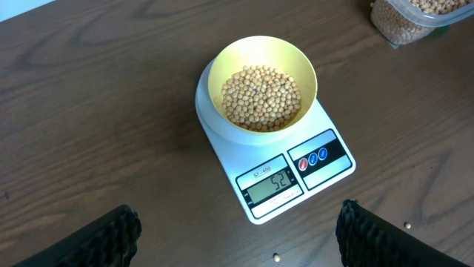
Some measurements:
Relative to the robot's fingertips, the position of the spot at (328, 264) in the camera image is lower.
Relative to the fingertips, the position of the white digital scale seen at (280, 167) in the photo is higher.
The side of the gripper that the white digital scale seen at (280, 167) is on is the right.
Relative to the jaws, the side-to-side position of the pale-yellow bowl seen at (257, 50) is 2 cm right.
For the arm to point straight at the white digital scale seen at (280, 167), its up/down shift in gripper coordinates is 10 cm down.
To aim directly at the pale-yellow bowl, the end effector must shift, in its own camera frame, up.
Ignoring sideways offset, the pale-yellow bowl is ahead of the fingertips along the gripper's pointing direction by 24 cm.
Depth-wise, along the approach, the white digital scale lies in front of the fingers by 18 cm.
